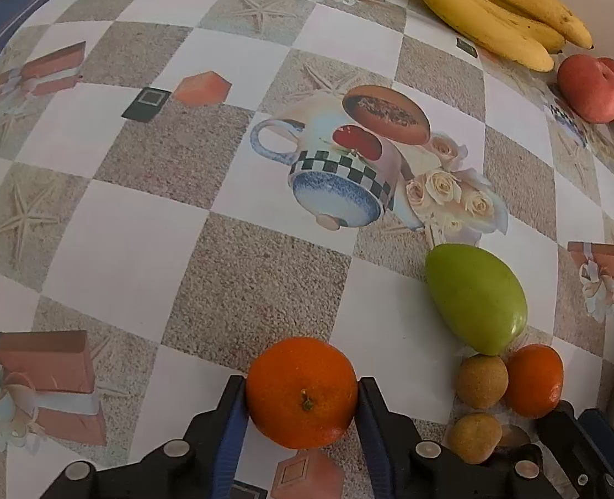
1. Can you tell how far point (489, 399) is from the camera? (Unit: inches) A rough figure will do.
5in
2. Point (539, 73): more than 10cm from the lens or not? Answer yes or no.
yes
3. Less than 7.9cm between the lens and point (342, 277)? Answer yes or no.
no
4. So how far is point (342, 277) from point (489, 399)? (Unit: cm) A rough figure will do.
9cm
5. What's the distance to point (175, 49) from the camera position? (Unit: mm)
173mm
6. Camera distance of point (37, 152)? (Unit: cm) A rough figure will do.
14cm
